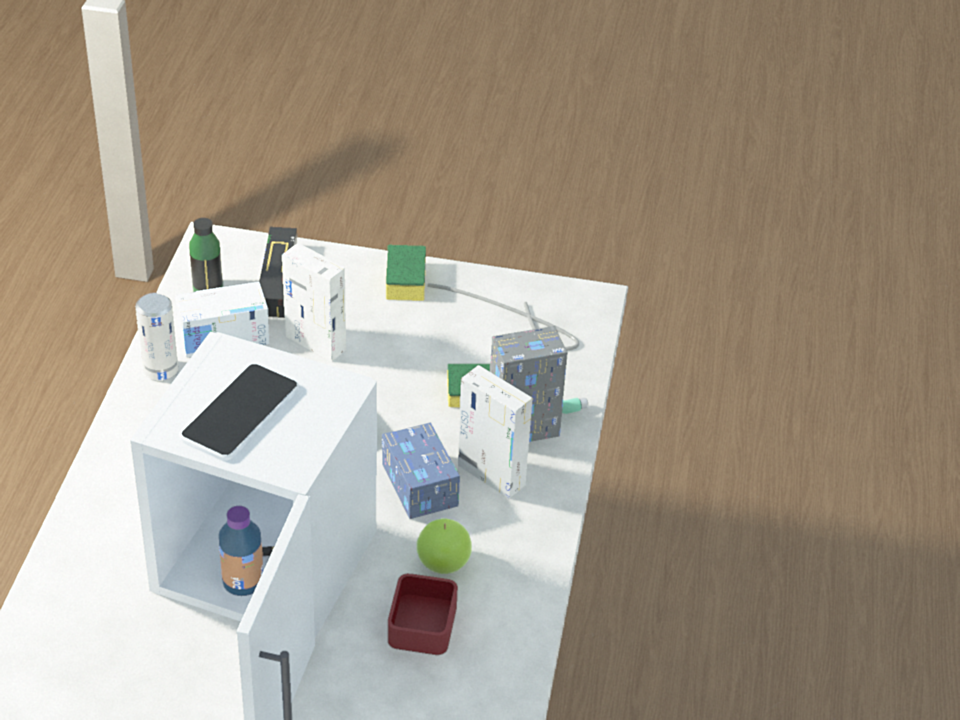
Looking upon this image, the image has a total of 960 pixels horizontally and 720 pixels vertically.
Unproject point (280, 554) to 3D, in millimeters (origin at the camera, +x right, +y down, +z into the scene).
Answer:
(-231, 225, 2115)

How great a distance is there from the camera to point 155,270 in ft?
13.205

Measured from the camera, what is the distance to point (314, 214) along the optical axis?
4194 mm

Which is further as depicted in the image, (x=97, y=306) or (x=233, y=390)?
(x=97, y=306)

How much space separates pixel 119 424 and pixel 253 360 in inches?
15.64

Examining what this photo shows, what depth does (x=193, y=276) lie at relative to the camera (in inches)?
112.50

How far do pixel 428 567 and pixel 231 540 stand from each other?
0.901 feet

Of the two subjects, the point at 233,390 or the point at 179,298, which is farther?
the point at 179,298

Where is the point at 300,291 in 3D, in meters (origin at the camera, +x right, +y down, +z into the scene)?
(-0.269, -0.102, 2.730)

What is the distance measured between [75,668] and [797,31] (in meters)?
3.129

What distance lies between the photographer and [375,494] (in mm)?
2474

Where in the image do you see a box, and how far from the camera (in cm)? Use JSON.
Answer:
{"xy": [314, 302], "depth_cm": 272.3}

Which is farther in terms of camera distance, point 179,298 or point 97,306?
point 97,306

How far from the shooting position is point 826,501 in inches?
141.15

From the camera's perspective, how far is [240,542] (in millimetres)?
2351

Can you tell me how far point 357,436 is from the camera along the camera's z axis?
2323 mm

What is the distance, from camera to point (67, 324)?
12.739 ft

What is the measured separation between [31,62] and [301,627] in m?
2.724
